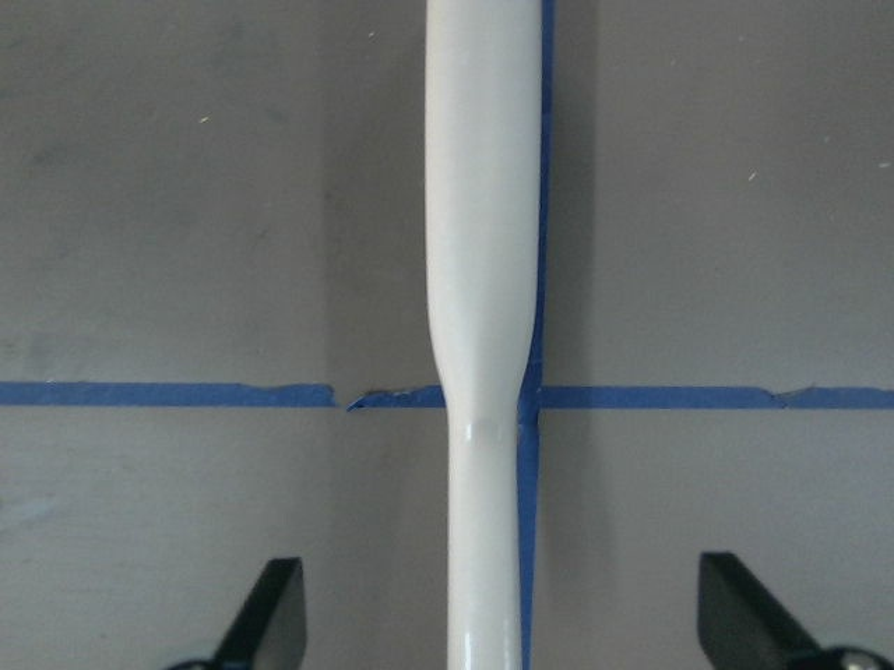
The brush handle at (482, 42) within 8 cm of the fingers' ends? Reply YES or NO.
NO.

